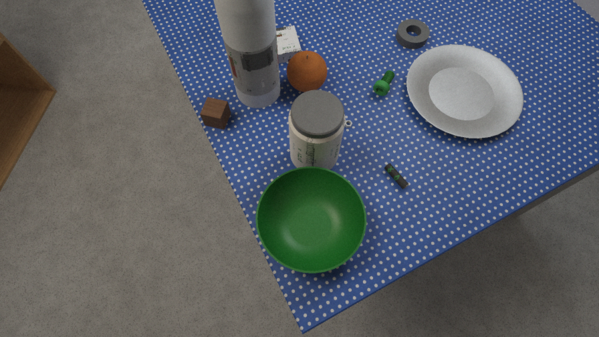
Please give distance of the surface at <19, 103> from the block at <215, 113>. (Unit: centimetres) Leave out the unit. 136.4
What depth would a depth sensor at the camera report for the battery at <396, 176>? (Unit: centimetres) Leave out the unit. 65.2
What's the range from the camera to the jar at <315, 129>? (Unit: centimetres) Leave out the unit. 54.4
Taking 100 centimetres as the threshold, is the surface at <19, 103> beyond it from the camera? yes
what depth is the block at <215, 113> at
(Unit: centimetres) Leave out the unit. 67.6
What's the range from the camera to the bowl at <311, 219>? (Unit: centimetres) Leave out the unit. 62.8
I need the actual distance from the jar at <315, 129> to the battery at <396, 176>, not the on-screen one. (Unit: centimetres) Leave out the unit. 19.5
